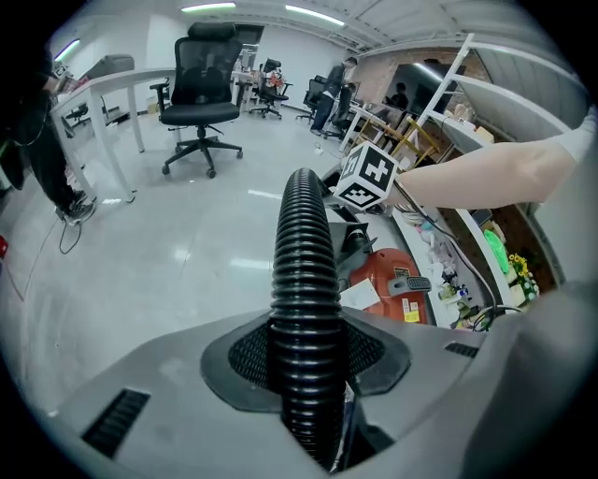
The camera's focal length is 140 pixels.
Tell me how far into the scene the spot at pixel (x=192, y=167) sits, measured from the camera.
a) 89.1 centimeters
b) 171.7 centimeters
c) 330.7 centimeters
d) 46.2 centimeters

a

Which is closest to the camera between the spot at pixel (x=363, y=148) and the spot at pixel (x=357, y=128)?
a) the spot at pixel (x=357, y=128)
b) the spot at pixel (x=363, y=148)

b

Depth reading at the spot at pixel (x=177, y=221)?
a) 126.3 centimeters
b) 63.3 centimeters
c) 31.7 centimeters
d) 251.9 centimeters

b

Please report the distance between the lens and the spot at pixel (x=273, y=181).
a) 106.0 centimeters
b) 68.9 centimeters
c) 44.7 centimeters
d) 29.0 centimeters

a

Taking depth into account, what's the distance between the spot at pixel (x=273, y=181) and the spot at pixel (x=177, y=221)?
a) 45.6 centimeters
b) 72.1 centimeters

b

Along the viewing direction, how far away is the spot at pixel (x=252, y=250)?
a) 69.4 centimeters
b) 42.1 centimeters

a

